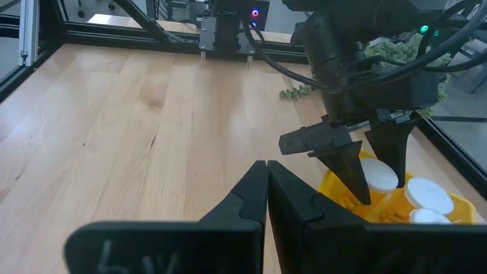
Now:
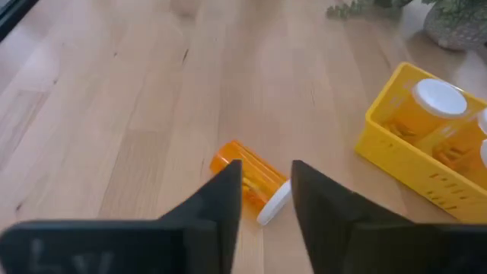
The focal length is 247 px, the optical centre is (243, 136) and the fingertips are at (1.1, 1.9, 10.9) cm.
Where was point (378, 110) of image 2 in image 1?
[330, 188]
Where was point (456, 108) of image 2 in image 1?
[390, 183]
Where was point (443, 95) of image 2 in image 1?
[380, 172]
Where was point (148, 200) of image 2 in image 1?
out of view
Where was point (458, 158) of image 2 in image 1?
[399, 221]
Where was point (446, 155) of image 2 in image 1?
[390, 220]
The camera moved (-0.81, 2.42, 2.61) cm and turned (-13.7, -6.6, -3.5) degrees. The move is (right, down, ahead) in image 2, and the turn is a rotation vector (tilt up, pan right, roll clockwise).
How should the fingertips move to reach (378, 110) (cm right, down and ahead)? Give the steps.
Same point in image 1: (330, 188)
Lens distortion: small
Corrected for the turn = (330, 188) rotated by (13.7, 6.6, 3.5) degrees = (359, 135)
Disparity in y = 135 - 110 = 25 px
Pixels from centre = 135 - 136 = -1 px
Depth = (focal length * move down - pixels from centre * move ahead) / disparity = (247 * 2.42 - (-1) * 2.61) / 25 = (597.74 - (-2.61)) / 25 = 600.35 / 25 = 24.0 cm
Right of the camera: about 13.3 cm
Down from the camera: about -2.5 cm
Offset = (right, down, depth) - fingertips = (13.3, -2.5, 24.0) - (1.1, 1.9, 10.9) = (12.2, -4.4, 13.1) cm
Between the fingers? no
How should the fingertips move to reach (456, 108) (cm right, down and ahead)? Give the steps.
Same point in image 1: (390, 183)
Lens distortion: small
Corrected for the turn = (390, 183) rotated by (13.7, 6.6, 3.5) degrees = (426, 135)
Disparity in x = 426 - 456 = -30 px
Pixels from centre = 426 - 243 = 183 px
Depth = (focal length * move right - pixels from centre * move ahead) / disparity = (247 * (-0.81) - 183 * 2.61) / (-30) = (-200.07 - 477.63) / (-30) = -677.7 / (-30) = 22.6 cm
Right of the camera: about 19.7 cm
Down from the camera: about -2.6 cm
Offset = (right, down, depth) - fingertips = (19.7, -2.6, 22.6) - (1.1, 1.9, 10.9) = (18.6, -4.5, 11.7) cm
Between the fingers? no
